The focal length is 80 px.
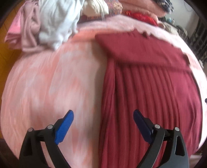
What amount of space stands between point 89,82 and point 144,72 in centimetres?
14.3

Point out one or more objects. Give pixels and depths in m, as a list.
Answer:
- dark red ribbed garment [148,83]: 0.174 m
- pink patterned bed cover [45,84]: 0.191 m

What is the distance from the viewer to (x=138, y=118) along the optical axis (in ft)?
0.291

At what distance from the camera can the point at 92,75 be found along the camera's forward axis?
7.76 inches

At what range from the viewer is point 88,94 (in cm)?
17.7

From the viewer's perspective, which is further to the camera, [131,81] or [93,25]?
[93,25]

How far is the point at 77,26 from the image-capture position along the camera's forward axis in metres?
0.337

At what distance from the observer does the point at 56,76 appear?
20.0cm

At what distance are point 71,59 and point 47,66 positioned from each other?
93mm

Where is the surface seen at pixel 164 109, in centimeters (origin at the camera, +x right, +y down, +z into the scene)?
(15.1, 5.4, 14.7)

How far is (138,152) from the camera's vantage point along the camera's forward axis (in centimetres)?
11.7

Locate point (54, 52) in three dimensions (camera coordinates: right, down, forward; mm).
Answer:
(-196, -139, 249)

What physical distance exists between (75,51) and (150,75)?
245 millimetres

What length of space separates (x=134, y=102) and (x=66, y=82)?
0.170 m

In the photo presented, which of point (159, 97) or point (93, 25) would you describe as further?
point (93, 25)

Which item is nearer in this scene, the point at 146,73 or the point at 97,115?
the point at 97,115

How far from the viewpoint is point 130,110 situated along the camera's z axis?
0.149 metres

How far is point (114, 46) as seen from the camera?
201 mm
